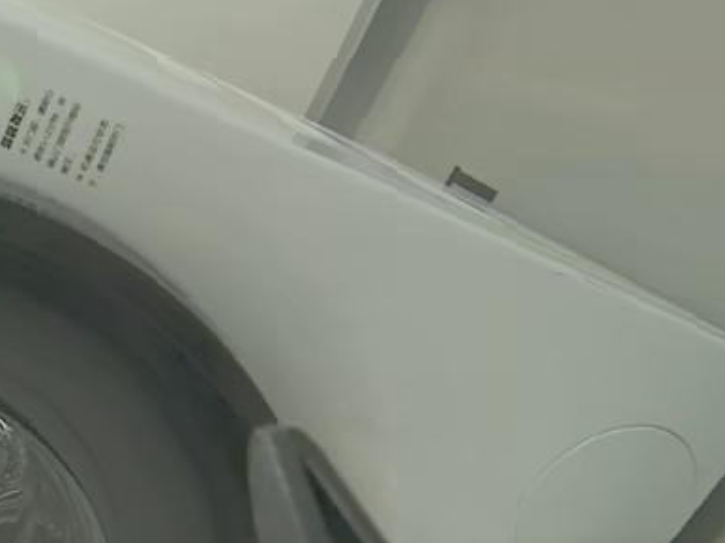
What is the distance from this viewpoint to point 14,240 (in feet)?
1.051

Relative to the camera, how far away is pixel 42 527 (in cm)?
45.2

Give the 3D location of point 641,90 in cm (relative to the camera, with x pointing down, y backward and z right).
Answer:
(-13.0, -80.2, 19.2)

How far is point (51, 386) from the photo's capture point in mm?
365

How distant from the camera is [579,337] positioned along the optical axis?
49.6cm

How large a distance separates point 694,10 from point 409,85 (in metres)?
0.345

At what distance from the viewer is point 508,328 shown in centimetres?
47.7

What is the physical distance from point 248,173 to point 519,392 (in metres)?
0.184

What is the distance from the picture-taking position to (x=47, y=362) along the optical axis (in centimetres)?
35.7

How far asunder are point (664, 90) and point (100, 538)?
0.542m

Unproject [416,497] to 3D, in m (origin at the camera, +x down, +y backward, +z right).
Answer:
(0.113, -0.495, 0.026)

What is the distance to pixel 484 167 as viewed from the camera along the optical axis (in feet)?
3.029

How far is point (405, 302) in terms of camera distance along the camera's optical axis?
0.449 m

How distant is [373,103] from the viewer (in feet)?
3.724

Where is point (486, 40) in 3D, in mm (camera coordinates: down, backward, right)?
(-220, -1004, 107)

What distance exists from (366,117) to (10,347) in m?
0.825

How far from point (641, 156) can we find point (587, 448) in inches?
12.28
